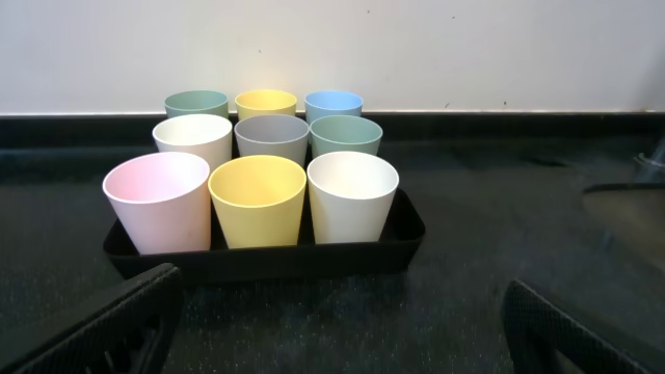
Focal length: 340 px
A crop window is centered on the pink cup at [156, 188]. To re-center it on the white cup at [354, 180], which way should it slide, left or right?
right
Viewed from the camera, which direction does the white cup at [354, 180] move if it trades places with the pink cup at [156, 188]: left or right?
left
